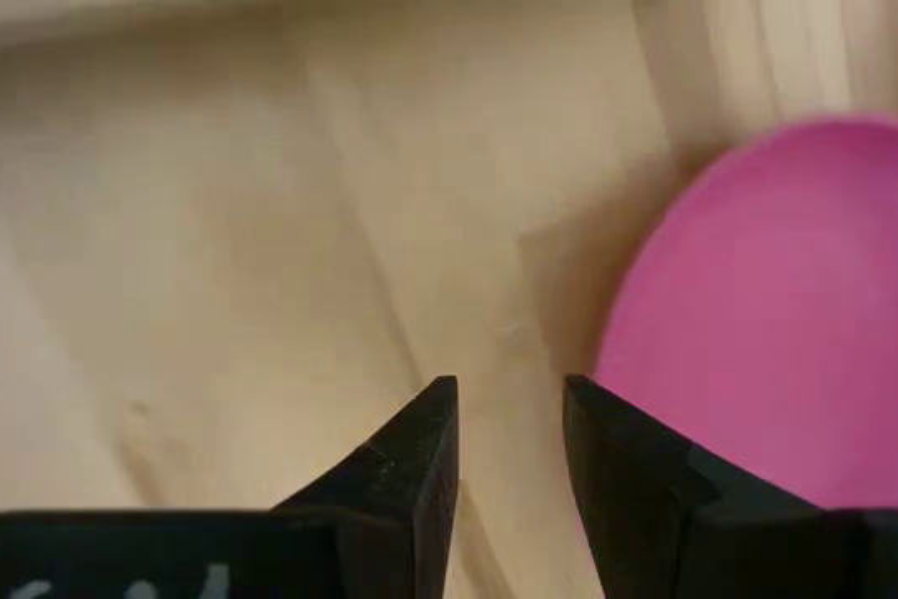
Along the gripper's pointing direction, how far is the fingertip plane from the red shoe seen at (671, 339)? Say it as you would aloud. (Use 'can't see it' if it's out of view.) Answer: can't see it
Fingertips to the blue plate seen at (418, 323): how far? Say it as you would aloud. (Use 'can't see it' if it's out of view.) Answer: can't see it
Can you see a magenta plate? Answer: Yes.
